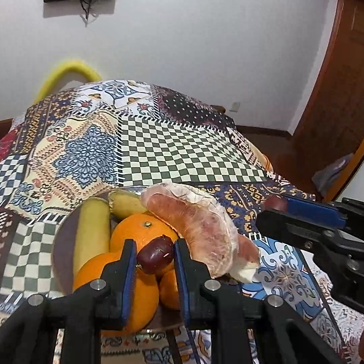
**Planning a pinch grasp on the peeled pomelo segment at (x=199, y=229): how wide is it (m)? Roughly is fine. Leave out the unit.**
0.04

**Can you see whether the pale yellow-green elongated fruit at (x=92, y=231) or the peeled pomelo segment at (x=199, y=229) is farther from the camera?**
pale yellow-green elongated fruit

